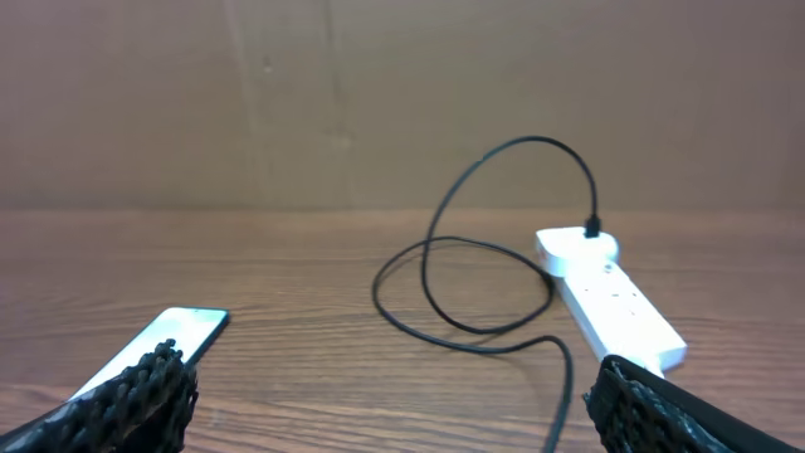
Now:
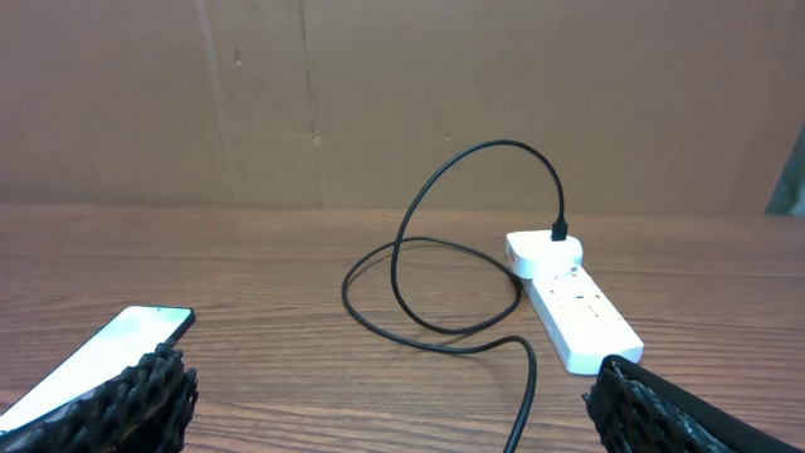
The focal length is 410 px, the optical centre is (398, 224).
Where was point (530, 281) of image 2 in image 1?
[562, 279]
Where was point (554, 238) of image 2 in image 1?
[586, 235]
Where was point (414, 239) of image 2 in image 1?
[443, 239]
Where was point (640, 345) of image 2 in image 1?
[683, 345]
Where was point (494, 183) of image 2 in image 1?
[524, 181]
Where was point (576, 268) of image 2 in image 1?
[611, 266]
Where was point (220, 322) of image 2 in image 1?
[255, 323]
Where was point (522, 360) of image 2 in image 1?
[557, 360]
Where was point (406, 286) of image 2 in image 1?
[437, 286]
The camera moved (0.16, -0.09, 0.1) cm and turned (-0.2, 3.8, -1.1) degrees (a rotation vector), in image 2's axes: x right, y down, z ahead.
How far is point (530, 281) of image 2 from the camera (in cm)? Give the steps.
In image 1: (562, 279)
Lens distortion: small
With the camera's turn undone = (562, 279) rotated by (0.2, -3.8, 1.1) degrees = (530, 279)
Shift in y = 279 - 281 = -2 px, too small to triangulate
Estimated depth ≈ 41.4 cm
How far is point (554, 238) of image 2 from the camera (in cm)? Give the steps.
In image 1: (586, 235)
Lens distortion: small
With the camera's turn undone = (586, 235) rotated by (0.2, -3.8, 1.1) degrees = (554, 237)
Shift in y = 237 - 238 = -1 px, too small to triangulate
Estimated depth ≈ 40.7 cm
